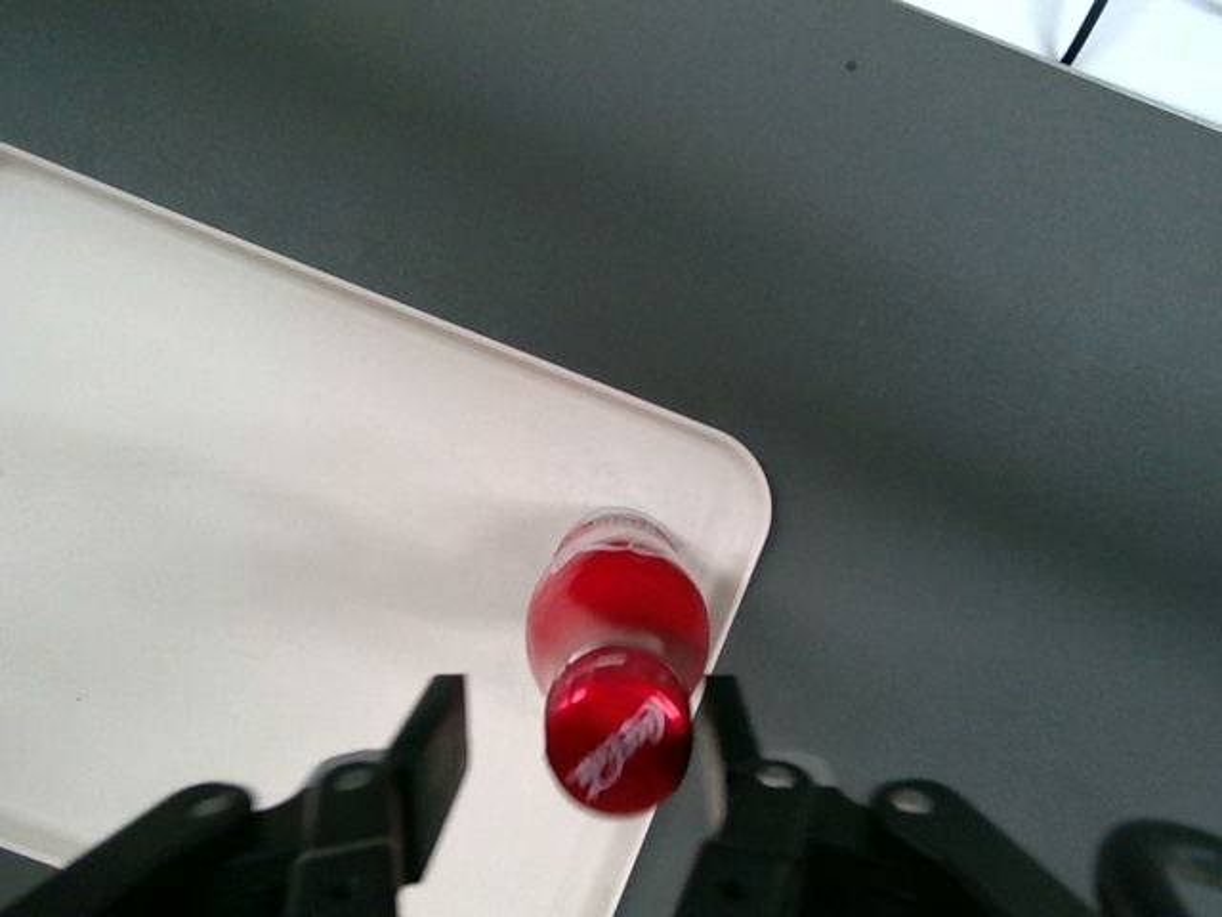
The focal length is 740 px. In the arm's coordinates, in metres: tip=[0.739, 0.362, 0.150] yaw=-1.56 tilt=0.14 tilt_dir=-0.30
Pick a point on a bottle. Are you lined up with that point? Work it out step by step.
Bottle: at (617, 619)
Spot straight below the gripper: (573, 712)
Offset right in the image ≈ 0.010 m
Offset up in the image ≈ 0.017 m
Image right, in the arm's axes = (cos(yaw), sin(yaw)) = (cos(-1.56), sin(-1.56)) = (0.011, -1.000)
Image up, in the arm's axes = (-sin(yaw), cos(yaw)) = (1.000, 0.011)
Move = offset right × image right + offset up × image up = 0.010 × (0.011, -1.000) + 0.017 × (1.000, 0.011) = (0.017, -0.010) m
Goal = tip + move = (0.739, 0.362) + (0.017, -0.010) = (0.756, 0.352) m
Length of the move = √(0.017² + (-0.010)²) = 0.01972 m
Lined up (within 0.02 m)? 0.01972 < 0.02, so yes
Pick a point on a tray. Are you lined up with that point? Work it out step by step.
Tray: at (291, 495)
Spot straight below the gripper: (573, 712)
Offset right in the image ≈ -0.123 m
Offset up in the image ≈ 0.040 m
Image right, in the arm's axes = (cos(yaw), sin(yaw)) = (cos(-1.56), sin(-1.56)) = (0.011, -1.000)
Image up, in the arm's axes = (-sin(yaw), cos(yaw)) = (1.000, 0.011)
Move = offset right × image right + offset up × image up = -0.123 × (0.011, -1.000) + 0.040 × (1.000, 0.011) = (0.039, 0.123) m
Goal = tip + move = (0.739, 0.362) + (0.039, 0.123) = (0.778, 0.485) m
Length of the move = √(0.039² + 0.123²) = 0.129 m
Lined up (within 0.02 m)? 0.129 ≥ 0.02, so no
